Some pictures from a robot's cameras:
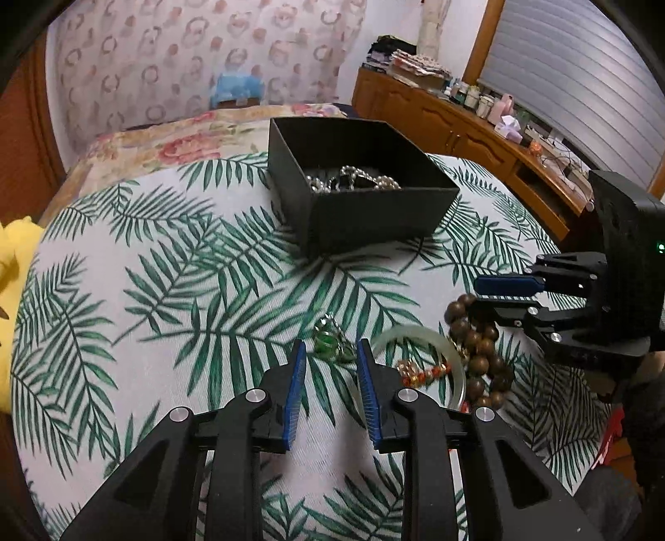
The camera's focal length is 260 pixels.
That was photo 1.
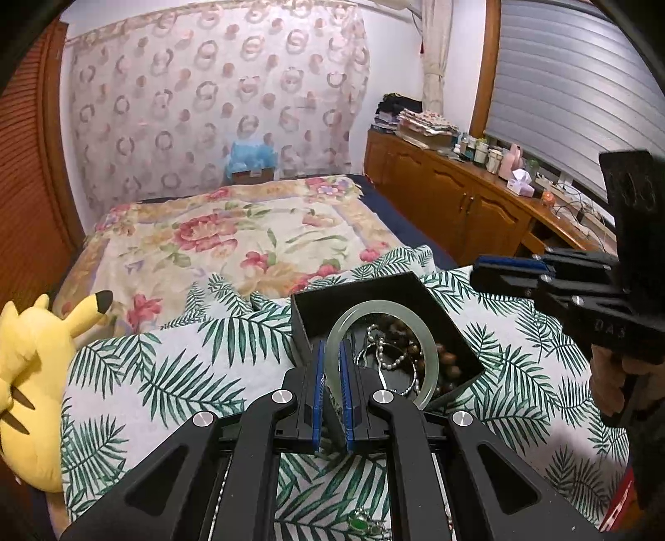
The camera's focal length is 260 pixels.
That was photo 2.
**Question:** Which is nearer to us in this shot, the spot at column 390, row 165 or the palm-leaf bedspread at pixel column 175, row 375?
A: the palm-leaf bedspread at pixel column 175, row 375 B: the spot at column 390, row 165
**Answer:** A

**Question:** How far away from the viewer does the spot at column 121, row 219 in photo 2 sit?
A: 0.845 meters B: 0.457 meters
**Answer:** A

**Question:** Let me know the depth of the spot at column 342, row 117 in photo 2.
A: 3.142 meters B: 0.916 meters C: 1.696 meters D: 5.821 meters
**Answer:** C

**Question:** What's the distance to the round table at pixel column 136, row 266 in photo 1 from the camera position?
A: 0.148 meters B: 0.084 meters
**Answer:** A

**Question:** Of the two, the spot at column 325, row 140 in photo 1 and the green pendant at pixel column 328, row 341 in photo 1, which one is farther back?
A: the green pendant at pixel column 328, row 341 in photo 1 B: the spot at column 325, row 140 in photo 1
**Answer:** B

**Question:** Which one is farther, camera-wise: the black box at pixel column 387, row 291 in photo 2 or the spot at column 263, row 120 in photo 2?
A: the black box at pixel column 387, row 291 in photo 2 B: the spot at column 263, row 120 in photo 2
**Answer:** B

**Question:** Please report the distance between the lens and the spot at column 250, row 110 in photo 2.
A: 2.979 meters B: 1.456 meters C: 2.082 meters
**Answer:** B

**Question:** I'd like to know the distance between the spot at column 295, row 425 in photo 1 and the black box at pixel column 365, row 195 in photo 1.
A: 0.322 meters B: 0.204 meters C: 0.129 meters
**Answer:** C

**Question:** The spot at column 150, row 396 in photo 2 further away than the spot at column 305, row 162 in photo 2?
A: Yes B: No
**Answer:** B

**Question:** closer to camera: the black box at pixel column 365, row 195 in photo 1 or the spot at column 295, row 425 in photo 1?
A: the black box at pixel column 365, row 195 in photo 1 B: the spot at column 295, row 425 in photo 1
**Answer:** B

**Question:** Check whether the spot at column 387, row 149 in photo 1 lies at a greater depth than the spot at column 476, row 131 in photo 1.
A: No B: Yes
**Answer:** A

